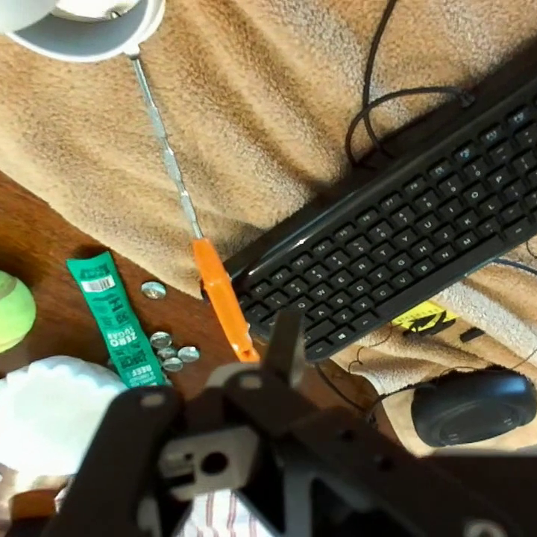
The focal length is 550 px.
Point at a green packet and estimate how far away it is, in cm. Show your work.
Location: (121, 327)
Edges: (100, 331), (136, 315)
Apparent size = √((136 - 100)² + (331 - 315)²) = 39 px
Physical size ≈ 3.1 cm
Depth = focal length · physical size / apparent size = 550 · 3.1 / 39 = 43.7 cm
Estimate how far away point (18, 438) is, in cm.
48.3
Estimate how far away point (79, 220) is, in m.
0.38
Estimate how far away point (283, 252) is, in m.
0.38
